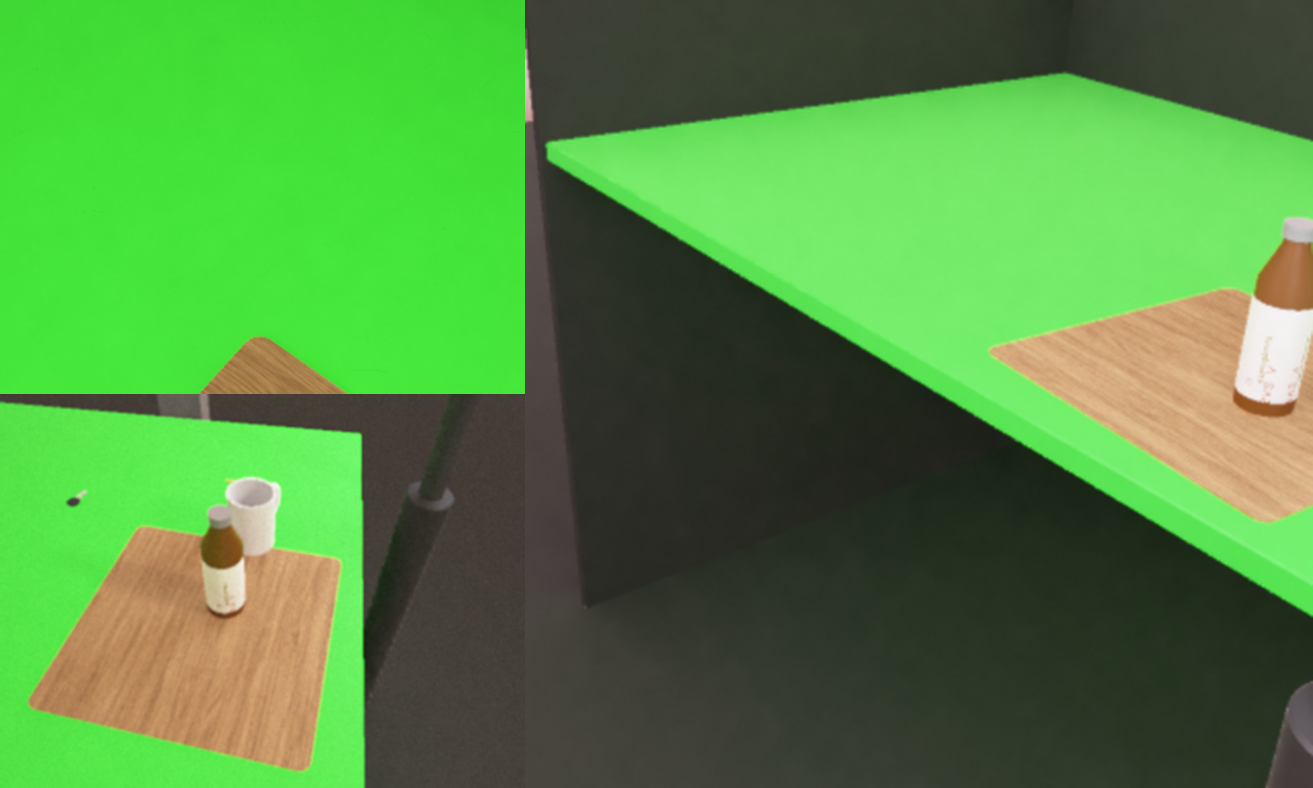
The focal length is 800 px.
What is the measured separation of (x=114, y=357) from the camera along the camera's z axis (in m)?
0.665

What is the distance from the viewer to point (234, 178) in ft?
2.541

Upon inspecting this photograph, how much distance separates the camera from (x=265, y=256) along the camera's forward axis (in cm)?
71.8

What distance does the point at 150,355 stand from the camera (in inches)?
26.17

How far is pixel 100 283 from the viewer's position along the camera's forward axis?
711 millimetres

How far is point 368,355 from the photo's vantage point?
652 mm

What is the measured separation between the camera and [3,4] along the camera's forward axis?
0.949m

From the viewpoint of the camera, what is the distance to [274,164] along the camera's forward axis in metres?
0.782

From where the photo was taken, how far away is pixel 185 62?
0.875 meters
